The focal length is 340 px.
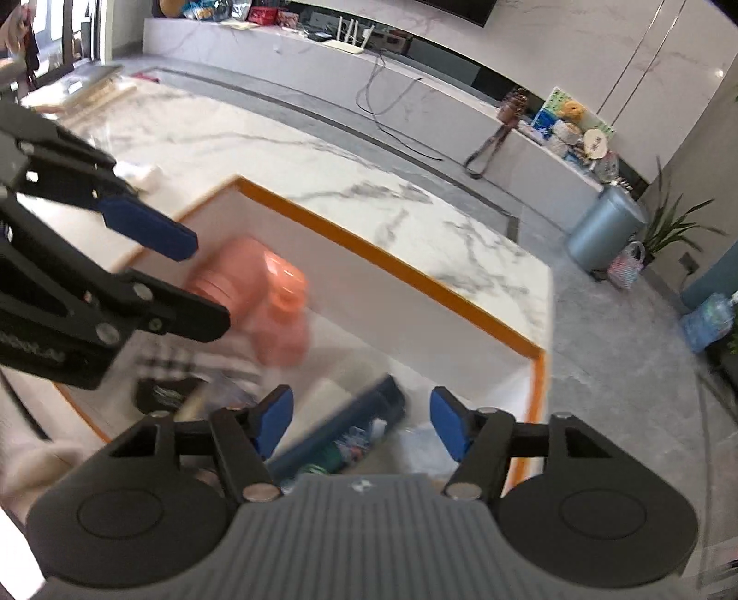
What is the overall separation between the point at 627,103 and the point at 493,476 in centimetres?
196.2

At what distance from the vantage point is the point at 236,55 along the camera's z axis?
59.18 inches

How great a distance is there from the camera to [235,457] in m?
0.07

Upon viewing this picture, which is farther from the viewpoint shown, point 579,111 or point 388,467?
point 579,111

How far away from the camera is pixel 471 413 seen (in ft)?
0.34

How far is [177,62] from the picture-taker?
5.171 feet

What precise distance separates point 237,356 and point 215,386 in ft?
0.20

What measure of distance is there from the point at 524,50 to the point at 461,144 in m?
0.63

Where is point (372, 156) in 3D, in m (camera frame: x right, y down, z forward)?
(0.037, -0.649, 1.357)

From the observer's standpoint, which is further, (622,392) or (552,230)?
(552,230)

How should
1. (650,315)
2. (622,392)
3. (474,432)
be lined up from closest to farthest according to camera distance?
1. (474,432)
2. (622,392)
3. (650,315)

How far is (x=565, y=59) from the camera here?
1118mm

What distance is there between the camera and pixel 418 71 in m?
1.42

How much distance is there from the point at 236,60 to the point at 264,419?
217.7 cm

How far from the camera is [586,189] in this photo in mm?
1331

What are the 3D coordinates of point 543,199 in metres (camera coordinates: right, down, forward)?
(0.886, -0.548, 1.477)

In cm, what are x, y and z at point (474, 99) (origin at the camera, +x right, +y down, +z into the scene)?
(54.9, -105.0, 141.8)

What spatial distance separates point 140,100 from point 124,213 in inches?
25.62

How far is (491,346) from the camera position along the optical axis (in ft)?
0.89

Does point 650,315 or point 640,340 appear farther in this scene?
point 650,315

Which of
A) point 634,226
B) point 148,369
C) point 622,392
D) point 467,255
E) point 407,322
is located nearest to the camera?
point 148,369

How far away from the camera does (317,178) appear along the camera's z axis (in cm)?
47.9

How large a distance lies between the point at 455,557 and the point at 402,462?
0.721 feet
